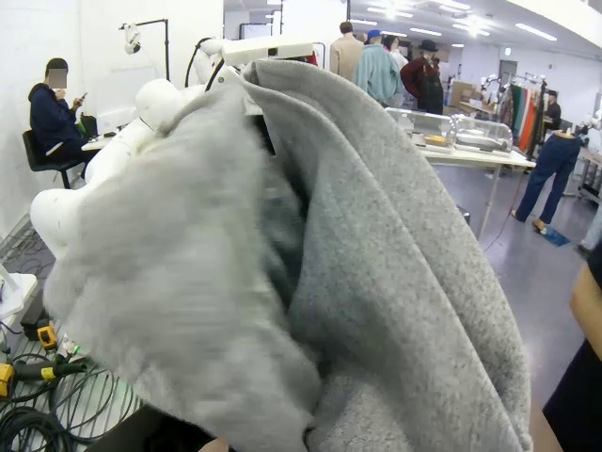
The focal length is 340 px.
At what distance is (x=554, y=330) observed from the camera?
1.677 metres

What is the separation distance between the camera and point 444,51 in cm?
497.4

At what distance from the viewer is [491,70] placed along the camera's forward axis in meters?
4.729

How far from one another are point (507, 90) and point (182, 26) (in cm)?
387.3

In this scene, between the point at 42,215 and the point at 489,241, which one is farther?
the point at 489,241

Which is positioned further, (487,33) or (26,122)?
(487,33)

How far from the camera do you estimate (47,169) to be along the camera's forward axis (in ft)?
7.276

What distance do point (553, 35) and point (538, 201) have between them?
2.754m

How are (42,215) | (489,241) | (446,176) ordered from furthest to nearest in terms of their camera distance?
(446,176) > (489,241) > (42,215)

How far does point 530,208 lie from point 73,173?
14.143 feet

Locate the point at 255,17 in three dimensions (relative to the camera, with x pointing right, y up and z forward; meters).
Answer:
(-0.684, 3.214, 4.345)

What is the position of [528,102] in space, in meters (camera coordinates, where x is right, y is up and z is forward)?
(2.825, 1.633, 3.359)

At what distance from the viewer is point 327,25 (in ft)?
12.769

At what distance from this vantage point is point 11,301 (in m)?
0.696

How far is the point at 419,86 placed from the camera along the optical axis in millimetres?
3292

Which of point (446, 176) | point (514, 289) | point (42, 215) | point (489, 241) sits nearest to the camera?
point (42, 215)

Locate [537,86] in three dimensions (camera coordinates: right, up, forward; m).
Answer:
(3.166, 1.971, 3.479)

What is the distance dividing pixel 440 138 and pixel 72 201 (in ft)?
5.973

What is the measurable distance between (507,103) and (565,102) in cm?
172.1

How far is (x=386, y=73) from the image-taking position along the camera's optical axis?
350.6 cm

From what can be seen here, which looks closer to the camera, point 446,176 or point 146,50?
point 146,50

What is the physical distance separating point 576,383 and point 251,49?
63.8 cm

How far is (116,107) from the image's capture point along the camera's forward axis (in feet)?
6.341
